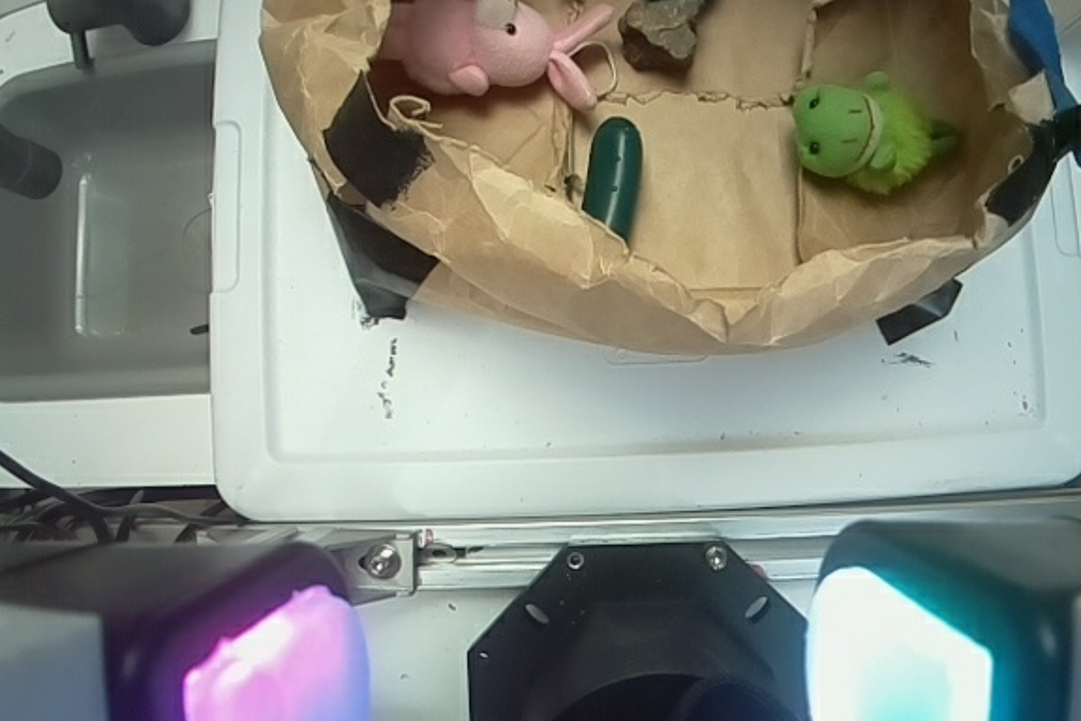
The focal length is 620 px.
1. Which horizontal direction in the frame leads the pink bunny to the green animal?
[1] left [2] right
2
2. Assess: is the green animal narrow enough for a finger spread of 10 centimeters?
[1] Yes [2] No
1
